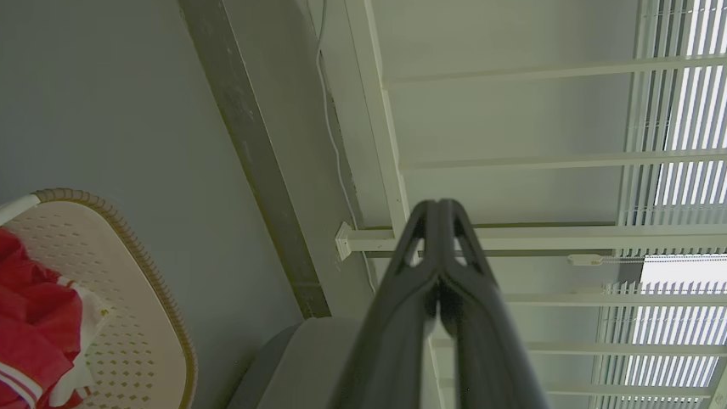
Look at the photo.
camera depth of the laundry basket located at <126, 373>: 19.2 in
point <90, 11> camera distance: 20.2 in
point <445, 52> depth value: 36.4 in
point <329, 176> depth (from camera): 38.7 in
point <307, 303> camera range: 37.9 in
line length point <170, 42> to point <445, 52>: 22.2 in
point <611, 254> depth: 36.5 in
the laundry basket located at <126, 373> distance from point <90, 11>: 16.6 in
